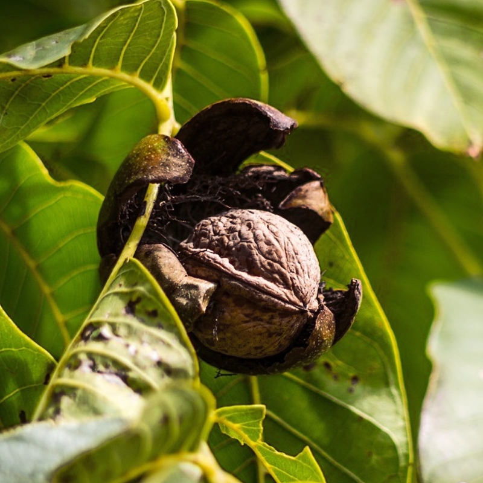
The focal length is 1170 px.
The width across the walnut shell near column 253, row 281 works out to 1.3 inches.
The width across the walnut near column 233, row 239 works out to 2.2 inches.
In the real scene, the green leaf near column 121, row 352 and the walnut shell near column 253, row 281 are separated by 1.4 inches, point to point.
